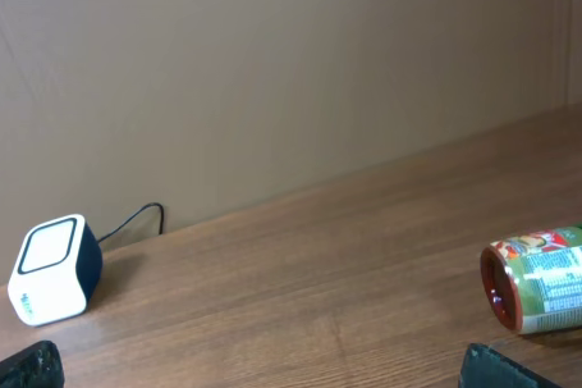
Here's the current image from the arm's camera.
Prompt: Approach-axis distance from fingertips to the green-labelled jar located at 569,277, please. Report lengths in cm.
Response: 15.1cm

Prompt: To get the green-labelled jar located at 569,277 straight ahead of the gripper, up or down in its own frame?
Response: down

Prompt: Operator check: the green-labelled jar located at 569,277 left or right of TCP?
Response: right

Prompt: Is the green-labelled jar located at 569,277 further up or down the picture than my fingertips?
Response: up

